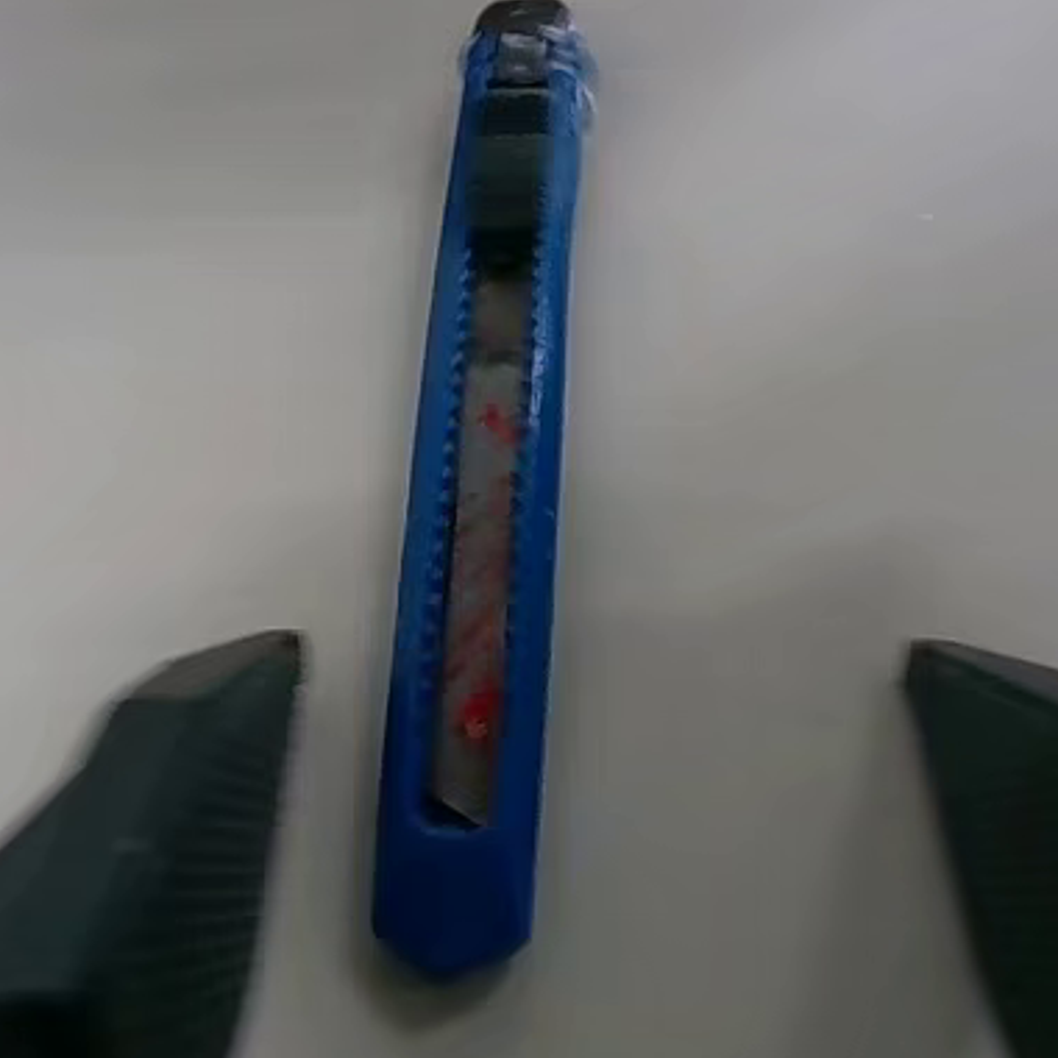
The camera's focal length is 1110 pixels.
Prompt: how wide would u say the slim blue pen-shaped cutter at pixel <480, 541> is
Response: 1.5 centimeters

